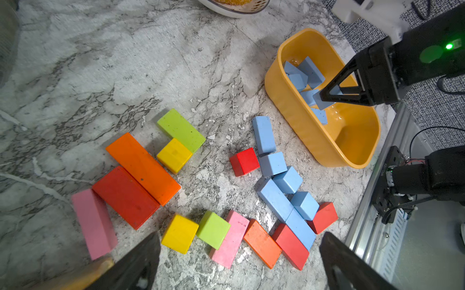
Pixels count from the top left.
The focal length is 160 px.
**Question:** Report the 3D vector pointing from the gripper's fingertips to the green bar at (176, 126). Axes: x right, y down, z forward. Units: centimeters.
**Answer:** (-7.8, -7.6, 11.5)

